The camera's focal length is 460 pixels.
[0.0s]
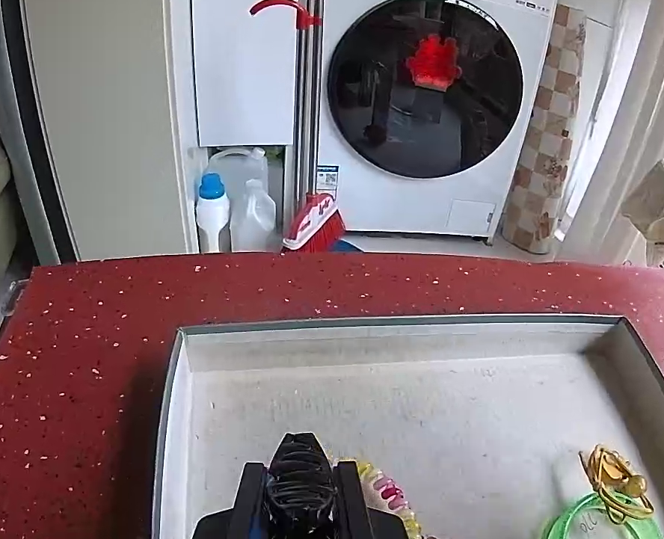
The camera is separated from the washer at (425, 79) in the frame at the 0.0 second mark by 1.048 m.
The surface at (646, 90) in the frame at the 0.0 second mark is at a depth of 0.917 m.
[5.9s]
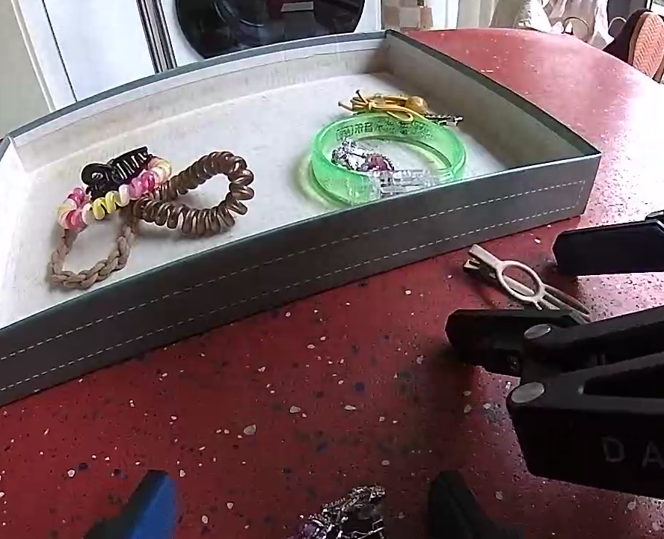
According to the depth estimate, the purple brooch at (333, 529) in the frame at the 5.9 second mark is 0.108 m from the camera.
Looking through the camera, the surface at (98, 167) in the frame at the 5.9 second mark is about 0.202 m away.
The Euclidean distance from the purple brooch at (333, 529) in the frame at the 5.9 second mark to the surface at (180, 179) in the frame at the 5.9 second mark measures 0.169 m.
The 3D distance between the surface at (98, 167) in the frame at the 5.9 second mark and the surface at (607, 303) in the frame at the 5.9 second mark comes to 0.237 m.
